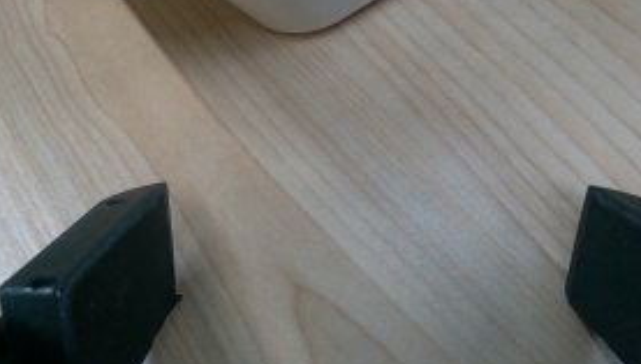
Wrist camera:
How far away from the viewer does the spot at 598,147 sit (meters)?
Around 0.117 meters
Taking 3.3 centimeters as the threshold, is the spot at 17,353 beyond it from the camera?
Yes
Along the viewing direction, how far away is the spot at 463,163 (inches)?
Around 4.5 inches
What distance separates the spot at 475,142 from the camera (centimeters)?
Around 11.8 centimeters
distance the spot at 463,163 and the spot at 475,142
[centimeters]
Around 0.6 centimeters
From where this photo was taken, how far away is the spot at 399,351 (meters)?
Around 0.096 meters
